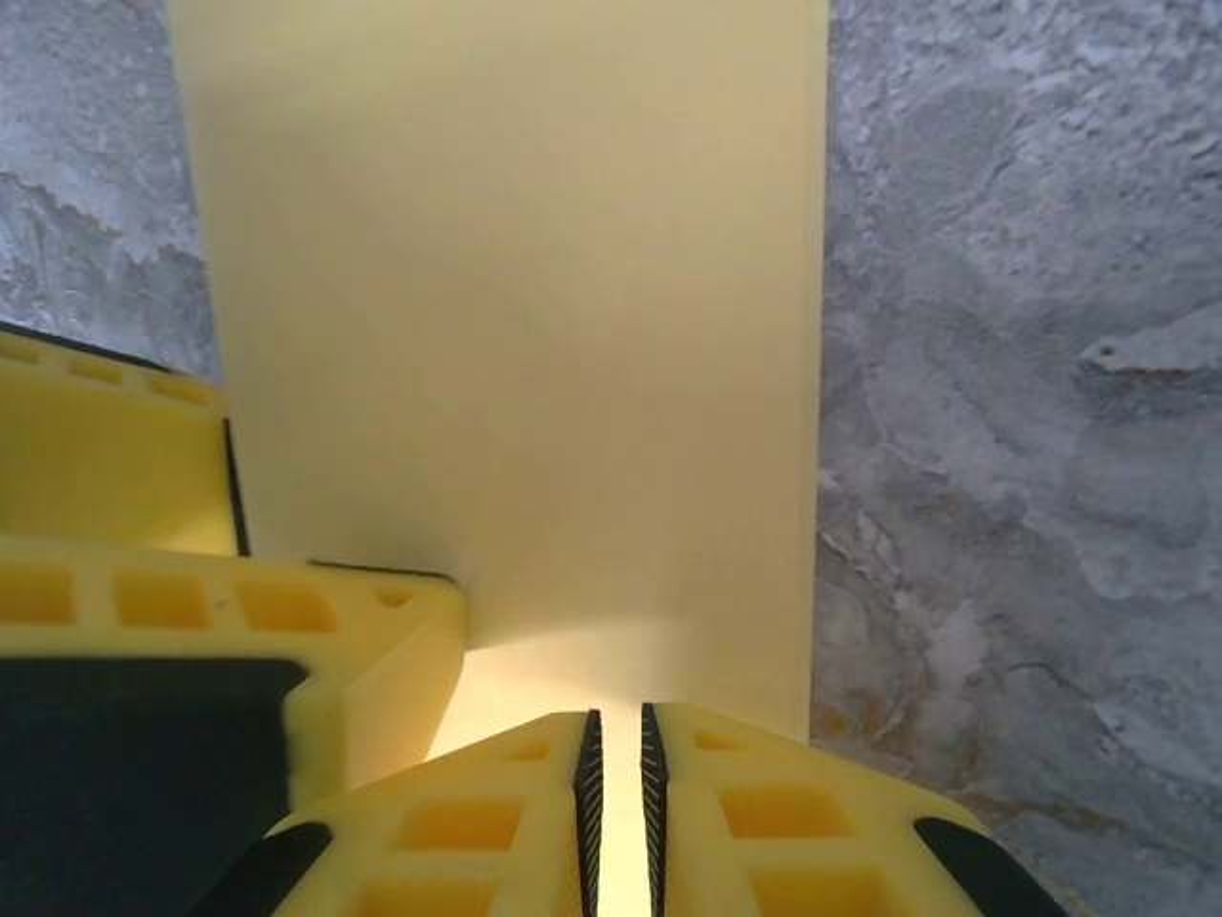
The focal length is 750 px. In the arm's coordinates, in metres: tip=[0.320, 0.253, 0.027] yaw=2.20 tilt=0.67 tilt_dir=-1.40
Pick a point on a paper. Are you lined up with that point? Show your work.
Paper: pixel (514, 289)
Going straight down, the gripper lands at: (658, 713)
Gap right in the picture: about -0.016 m
Gap up in the picture: about 0.056 m
Picture right, in the arm's axes = (cos(yaw), sin(yaw)) = (cos(2.20), sin(2.20)) = (-0.589, 0.808)
Picture up, in the arm's axes = (-sin(yaw), cos(yaw)) = (-0.808, -0.589)
Move = gap right * picture right + gap up * picture up = -0.016 * (-0.589, 0.808) + 0.056 * (-0.808, -0.589) = (-0.036, -0.046) m
Goal = tip + move = (0.320, 0.253) + (-0.036, -0.046) = (0.284, 0.207) m
Length of the move = sqrt((-0.036)^2 + (-0.046)^2) = 0.058 m
Lined up (within 0.02 m)? 0.058 >= 0.02, so no
